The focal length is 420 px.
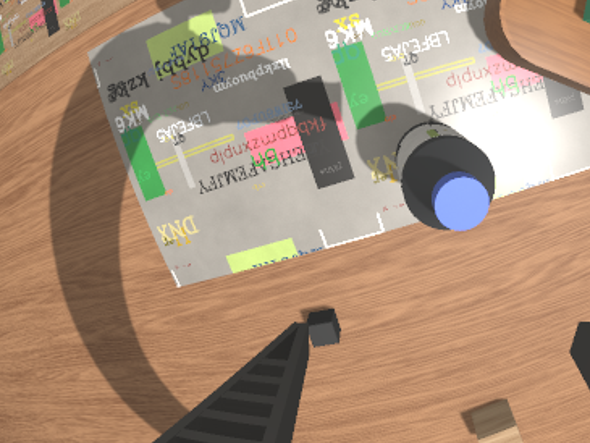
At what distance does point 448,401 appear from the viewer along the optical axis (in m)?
0.413

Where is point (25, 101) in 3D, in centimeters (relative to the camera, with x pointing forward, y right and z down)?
(38.2, -29.6, -12.0)

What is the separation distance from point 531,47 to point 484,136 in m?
0.085

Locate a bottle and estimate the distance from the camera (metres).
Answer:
(443, 177), 0.219 metres

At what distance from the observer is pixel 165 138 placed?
1.194ft

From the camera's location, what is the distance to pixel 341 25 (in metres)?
0.305

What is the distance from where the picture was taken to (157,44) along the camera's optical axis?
0.336 meters

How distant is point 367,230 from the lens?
359 millimetres

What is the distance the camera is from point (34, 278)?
18.11 inches

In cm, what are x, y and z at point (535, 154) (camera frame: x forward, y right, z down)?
(31.0, 20.0, -5.4)

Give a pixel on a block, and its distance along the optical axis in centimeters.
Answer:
[324, 327], 37.3 centimeters

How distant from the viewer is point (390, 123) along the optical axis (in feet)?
1.066

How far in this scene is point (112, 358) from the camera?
18.73 inches
